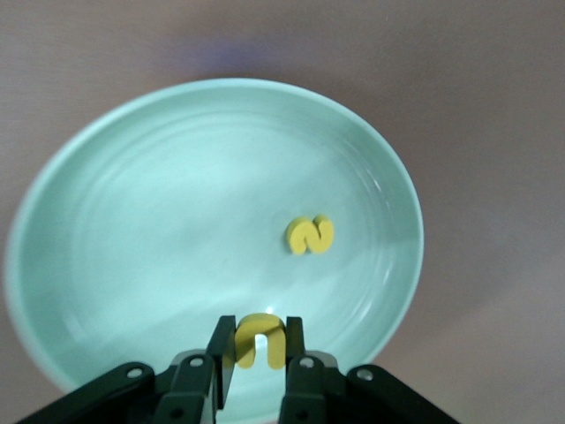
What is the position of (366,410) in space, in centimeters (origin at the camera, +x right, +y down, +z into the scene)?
(2.5, 5.9, 10.2)

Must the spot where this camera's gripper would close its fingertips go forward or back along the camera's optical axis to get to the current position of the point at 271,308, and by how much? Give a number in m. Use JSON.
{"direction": "forward", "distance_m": 0.041}

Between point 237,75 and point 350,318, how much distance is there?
0.510 feet

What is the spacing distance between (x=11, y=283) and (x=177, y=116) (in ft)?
0.32

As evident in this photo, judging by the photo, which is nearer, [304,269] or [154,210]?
[154,210]

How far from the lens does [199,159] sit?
16.1 centimetres

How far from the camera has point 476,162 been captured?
0.672 feet

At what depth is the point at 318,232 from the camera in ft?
0.61

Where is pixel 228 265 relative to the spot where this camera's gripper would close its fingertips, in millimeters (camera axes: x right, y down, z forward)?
(-20, -31, 23)

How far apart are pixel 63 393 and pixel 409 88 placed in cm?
26.1

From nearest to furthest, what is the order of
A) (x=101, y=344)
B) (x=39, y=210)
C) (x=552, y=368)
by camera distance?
(x=39, y=210) < (x=101, y=344) < (x=552, y=368)

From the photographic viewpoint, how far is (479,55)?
0.590 ft

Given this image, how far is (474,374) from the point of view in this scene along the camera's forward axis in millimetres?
286

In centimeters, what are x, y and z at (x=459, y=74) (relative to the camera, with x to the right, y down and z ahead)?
(9.4, -7.4, 18.1)

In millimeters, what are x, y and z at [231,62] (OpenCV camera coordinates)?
(-24, -68, 153)

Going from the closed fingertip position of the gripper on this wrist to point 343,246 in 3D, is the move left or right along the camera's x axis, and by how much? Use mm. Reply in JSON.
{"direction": "right", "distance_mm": 45}

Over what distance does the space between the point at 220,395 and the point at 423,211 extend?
0.15 meters

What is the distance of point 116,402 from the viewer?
0.10 metres

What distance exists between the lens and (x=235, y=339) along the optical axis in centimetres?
15.1

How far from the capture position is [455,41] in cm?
17.4

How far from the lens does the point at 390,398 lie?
9.8 cm

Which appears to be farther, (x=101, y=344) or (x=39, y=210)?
(x=101, y=344)

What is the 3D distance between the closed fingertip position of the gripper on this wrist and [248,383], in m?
0.07

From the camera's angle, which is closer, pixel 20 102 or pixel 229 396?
pixel 20 102

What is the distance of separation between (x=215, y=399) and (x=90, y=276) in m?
0.09

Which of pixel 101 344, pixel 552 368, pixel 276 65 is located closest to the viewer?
pixel 276 65

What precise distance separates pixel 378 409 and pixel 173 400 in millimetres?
57
